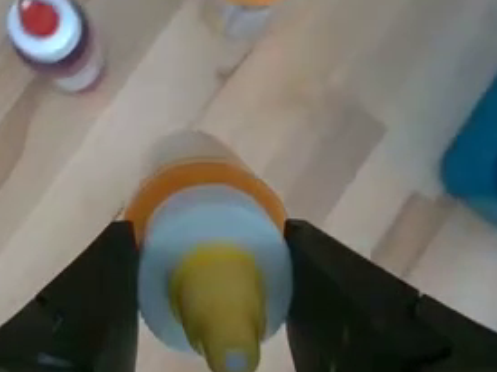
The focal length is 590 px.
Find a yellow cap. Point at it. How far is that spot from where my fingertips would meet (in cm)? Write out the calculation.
Where the fingertips would meet: pixel (220, 255), depth: about 10.9 cm
Yellow cap: pixel (217, 286), depth: about 9.3 cm
Forward = object depth - fingertip depth = 9.3 - 10.9 = -1.6 cm
Right of the fingertips: about -0.2 cm
Down from the fingertips: about 0.2 cm
Total distance = sqrt(forward^2 + right^2 + down^2) = sqrt((-1.6)^2 + (-0.2)^2 + 0.2^2) = 1.6 cm
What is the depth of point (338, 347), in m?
0.079
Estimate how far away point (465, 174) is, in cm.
29.4
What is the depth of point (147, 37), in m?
0.328
